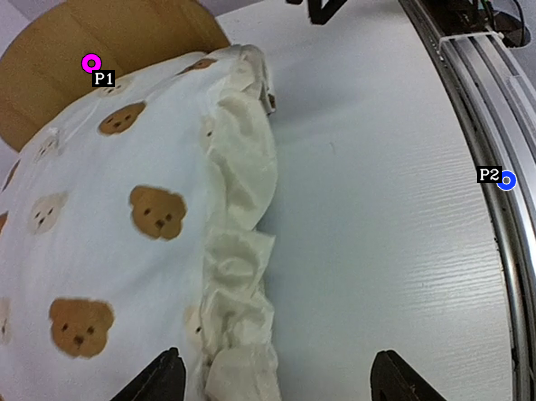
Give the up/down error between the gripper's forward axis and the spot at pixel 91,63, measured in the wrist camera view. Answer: The spot at pixel 91,63 is 12cm up.
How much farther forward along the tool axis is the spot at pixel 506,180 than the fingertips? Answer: About 18cm.
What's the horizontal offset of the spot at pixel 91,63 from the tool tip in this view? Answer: Probably 22cm left.
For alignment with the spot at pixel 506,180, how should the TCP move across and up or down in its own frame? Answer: Jog 23cm right and 1cm up.
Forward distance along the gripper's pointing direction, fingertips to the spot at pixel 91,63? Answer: Approx. 26cm.
